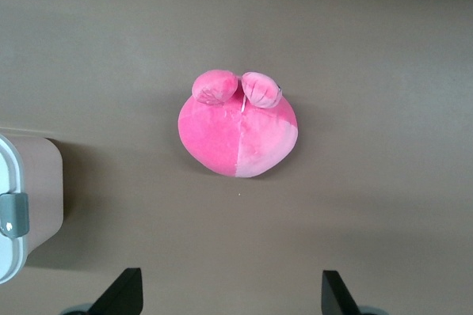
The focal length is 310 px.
Query: If this photo were mirrored left to right, would the grey clip end up on the left half?
Result: No.
Query: Would the toy have to shift right in the image to move horizontally toward the grey clip?
Result: No.
